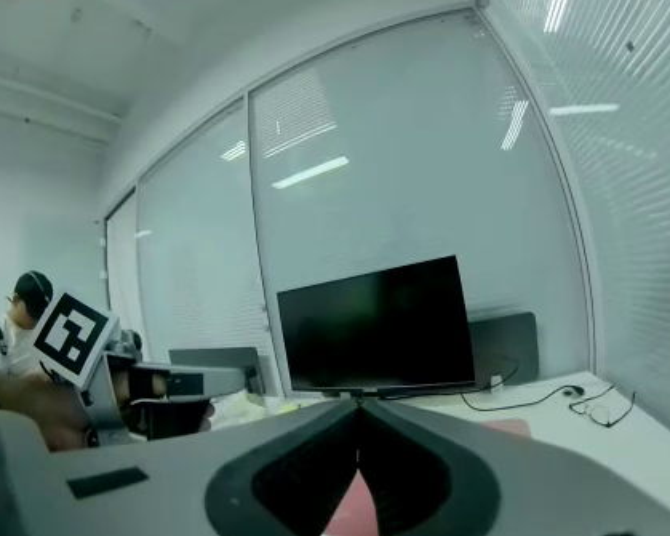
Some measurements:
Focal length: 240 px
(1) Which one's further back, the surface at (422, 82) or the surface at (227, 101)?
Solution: the surface at (227, 101)
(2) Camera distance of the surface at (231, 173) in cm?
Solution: 121.5 cm
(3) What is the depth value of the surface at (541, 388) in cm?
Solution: 53.8 cm
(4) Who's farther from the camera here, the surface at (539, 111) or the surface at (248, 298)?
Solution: the surface at (248, 298)
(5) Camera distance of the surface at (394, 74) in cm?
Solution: 87.9 cm
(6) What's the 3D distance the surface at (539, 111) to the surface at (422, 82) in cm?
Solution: 46.6 cm
